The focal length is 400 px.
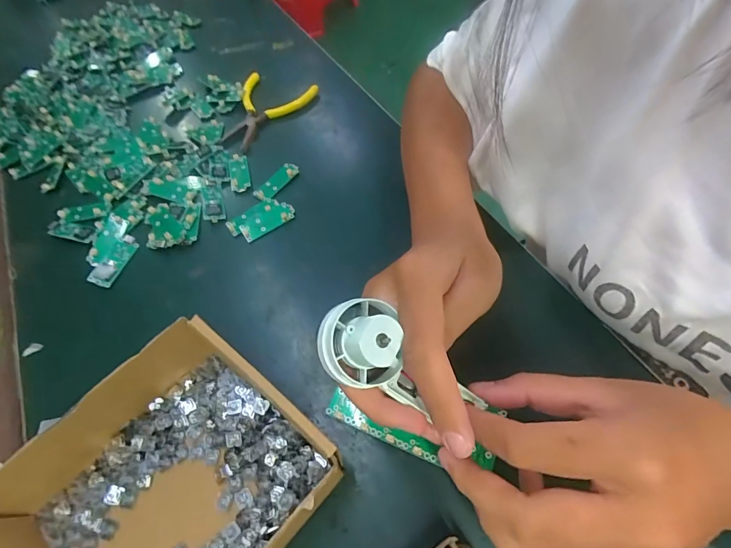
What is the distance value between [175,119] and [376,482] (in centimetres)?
44.2

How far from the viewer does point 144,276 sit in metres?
0.350

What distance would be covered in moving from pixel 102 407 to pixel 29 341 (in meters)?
0.131

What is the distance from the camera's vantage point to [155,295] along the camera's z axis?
0.336 metres

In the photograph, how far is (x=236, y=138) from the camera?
0.434 meters

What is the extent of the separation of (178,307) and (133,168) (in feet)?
0.601

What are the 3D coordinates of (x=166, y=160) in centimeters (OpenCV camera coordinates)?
(-20.8, -11.9, 41.9)

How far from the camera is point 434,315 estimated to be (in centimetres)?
16.8

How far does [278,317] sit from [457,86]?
23.9cm

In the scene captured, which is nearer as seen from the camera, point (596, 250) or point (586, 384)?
point (586, 384)

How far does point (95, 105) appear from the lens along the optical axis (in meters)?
0.467

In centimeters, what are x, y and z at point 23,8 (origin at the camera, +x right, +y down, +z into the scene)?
(-51.9, -40.2, 60.4)

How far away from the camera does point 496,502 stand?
15.8cm

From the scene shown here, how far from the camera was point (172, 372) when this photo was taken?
0.284 metres

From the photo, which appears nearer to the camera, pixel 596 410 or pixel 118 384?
pixel 596 410

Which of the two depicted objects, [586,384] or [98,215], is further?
[98,215]

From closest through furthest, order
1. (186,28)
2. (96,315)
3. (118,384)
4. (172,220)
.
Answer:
(118,384)
(96,315)
(172,220)
(186,28)

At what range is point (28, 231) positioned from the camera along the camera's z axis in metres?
0.381

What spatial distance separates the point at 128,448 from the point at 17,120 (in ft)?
1.407

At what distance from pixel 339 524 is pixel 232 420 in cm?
9.6

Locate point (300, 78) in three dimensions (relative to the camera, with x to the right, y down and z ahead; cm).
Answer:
(-8.8, -26.2, 53.6)

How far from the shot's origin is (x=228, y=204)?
38.5 centimetres

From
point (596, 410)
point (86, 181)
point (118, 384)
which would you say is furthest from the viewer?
point (86, 181)
